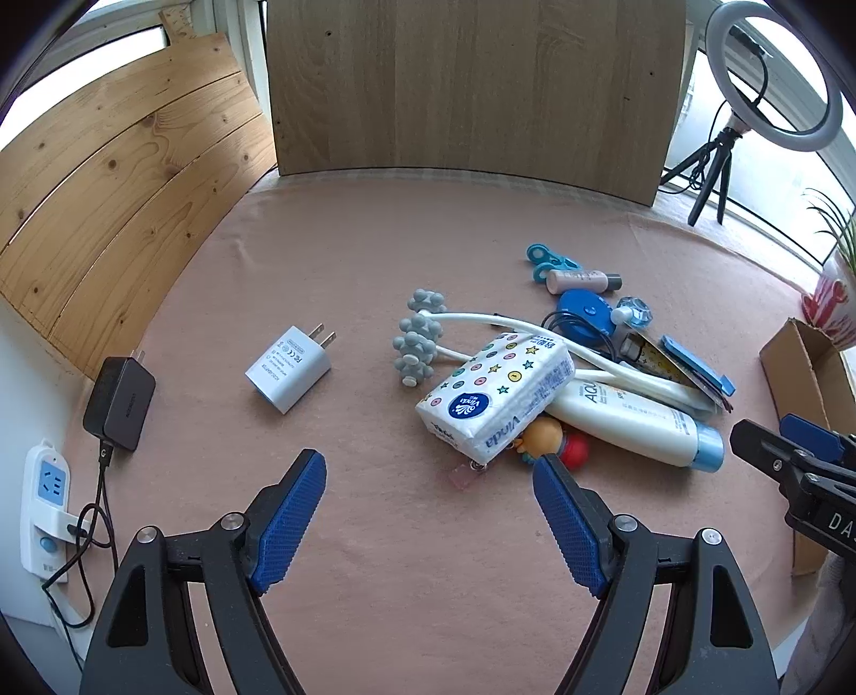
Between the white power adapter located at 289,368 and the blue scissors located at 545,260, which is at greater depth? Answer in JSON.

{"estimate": "blue scissors"}

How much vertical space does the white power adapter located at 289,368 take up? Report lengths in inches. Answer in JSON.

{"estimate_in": 0.9}

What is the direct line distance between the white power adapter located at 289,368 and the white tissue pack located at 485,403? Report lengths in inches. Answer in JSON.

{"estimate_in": 4.6}

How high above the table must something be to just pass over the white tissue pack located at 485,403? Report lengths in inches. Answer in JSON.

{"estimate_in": 2.0}

